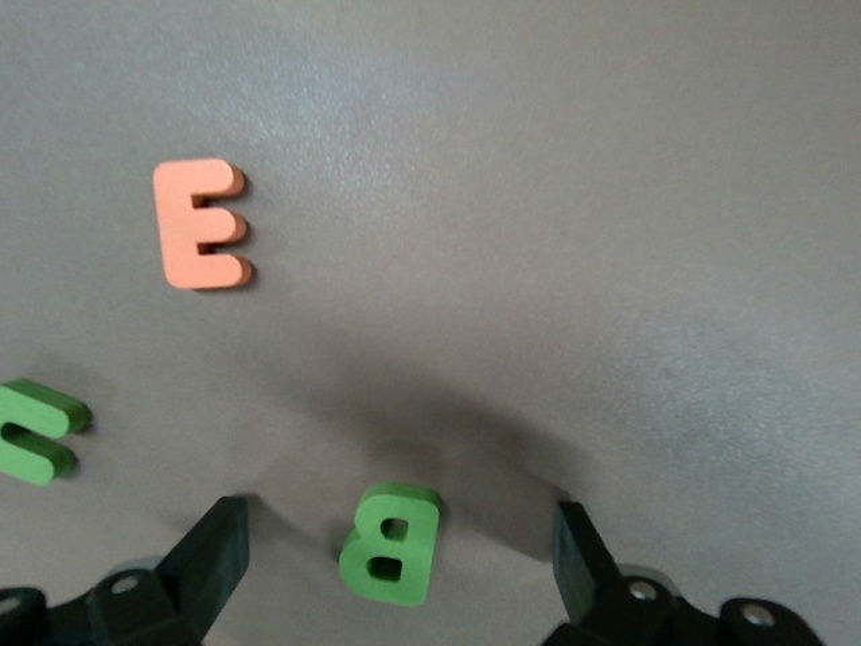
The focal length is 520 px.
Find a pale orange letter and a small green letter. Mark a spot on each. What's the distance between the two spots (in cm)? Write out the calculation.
Pale orange letter: at (193, 225), depth ≈ 13.0 cm
Small green letter: at (386, 555), depth ≈ 14.2 cm
Gap in the image plane ≈ 10.0 cm
Depth gap = 14.2 − 13.0 = 1.2 cm
Distance = √(gap in the image plane² + depth gap²) = √(10.0² + 1.2²) = 10.1 cm
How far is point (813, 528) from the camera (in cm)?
14.7
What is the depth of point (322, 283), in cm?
13.9
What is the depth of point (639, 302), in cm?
13.9
